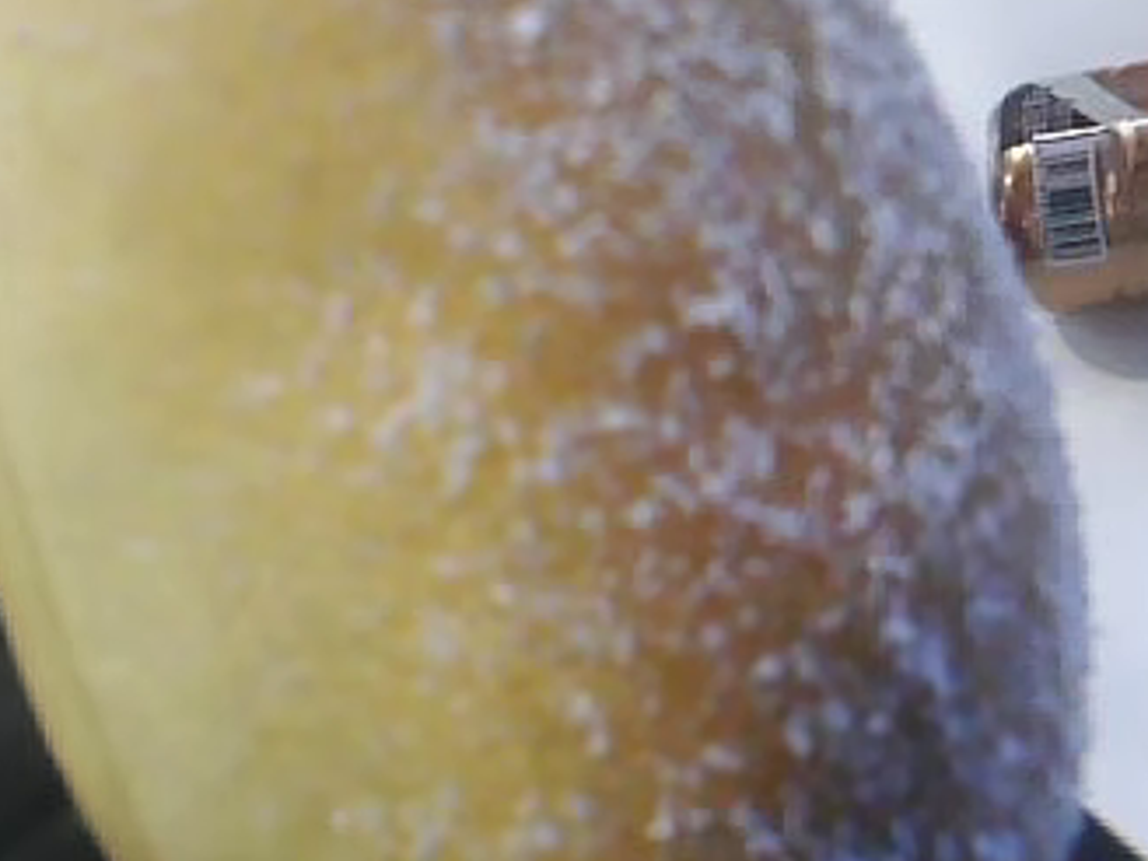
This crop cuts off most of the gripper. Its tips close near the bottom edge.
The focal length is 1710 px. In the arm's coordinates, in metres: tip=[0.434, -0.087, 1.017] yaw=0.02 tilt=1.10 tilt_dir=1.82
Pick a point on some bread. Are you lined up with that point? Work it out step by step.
Bread: pixel (512, 463)
Spot straight below the gripper: (566, 821)
Gap right in the picture ~ 0.017 m, ignoring height (the point only appears left of the landing spot because of the viewpoint)
Gap up in the picture ~ -0.004 m
Picture right, in the arm's axes = (cos(yaw), sin(yaw)) = (cos(0.02), sin(0.02)) = (1.000, 0.020)
Picture up, in the arm's axes = (-sin(yaw), cos(yaw)) = (-0.020, 1.000)
Move = gap right * picture right + gap up * picture up = 0.017 * (1.000, 0.020) + (-0.004) * (-0.020, 1.000) = (0.017, -0.004) m
Target = tip + move = (0.434, -0.087) + (0.017, -0.004) = (0.451, -0.091) m
Length of the move = sqrt(0.017**2 + (-0.004)**2) = 0.017 m
Lined up (within 0.02 m)? 0.017 < 0.02, so yes
